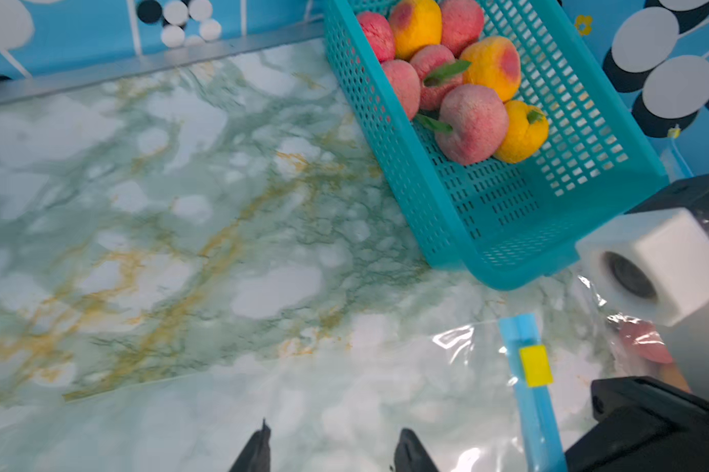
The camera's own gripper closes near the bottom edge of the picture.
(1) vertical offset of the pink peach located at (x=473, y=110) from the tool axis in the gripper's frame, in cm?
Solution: Up 5.1 cm.
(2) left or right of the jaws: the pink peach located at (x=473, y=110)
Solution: Right.
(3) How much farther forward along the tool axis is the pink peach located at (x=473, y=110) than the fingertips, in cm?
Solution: About 30.9 cm.
